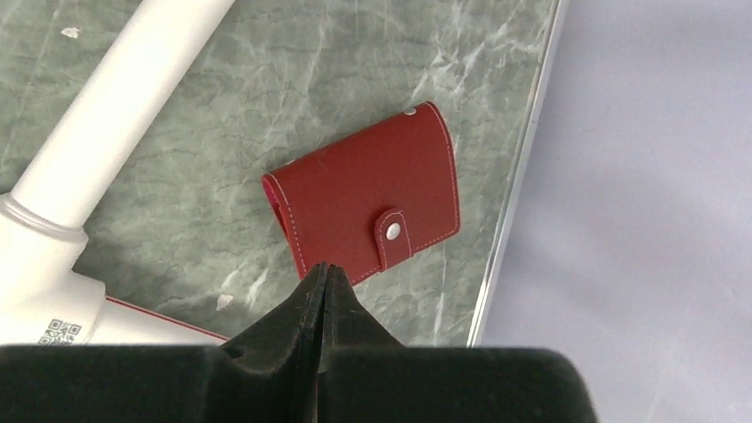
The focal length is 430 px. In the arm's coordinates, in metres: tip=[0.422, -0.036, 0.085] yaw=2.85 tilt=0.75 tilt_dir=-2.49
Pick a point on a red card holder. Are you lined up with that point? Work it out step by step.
Red card holder: pixel (362, 198)
Where the gripper would land if it went straight down: (258, 218)
Gap right in the picture ≈ 0.047 m
Gap up in the picture ≈ 0.010 m
Picture right, in the arm's axes = (cos(yaw), sin(yaw)) = (cos(2.85), sin(2.85)) = (-0.958, 0.287)
Picture up, in the arm's axes = (-sin(yaw), cos(yaw)) = (-0.287, -0.958)
Move = gap right · picture right + gap up · picture up = 0.047 · (-0.958, 0.287) + 0.010 · (-0.287, -0.958) = (-0.048, 0.004) m
Goal = tip + move = (0.422, -0.036) + (-0.048, 0.004) = (0.374, -0.032) m
Length of the move = √((-0.048)² + 0.004²) = 0.048 m
Lined up (within 0.02 m)? 0.048 ≥ 0.02, so no
